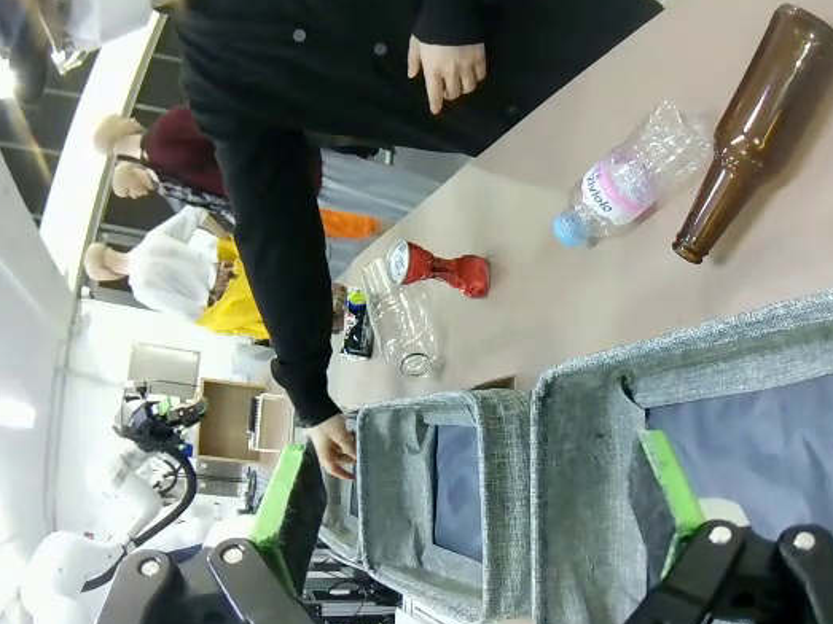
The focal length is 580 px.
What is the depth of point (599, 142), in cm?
54.8
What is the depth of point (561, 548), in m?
0.419
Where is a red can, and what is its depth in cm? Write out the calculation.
Pixel: (440, 271)
Endpoints: (384, 259), (489, 279)
Span in pixels = √((489 - 384)² + (279 - 259)²) = 107 px
Actual span ≈ 12.9 cm
Distance = focal length × actual span / span in pixels = 580 × 12.9 / 107 = 69.9 cm
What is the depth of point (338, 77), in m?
0.662
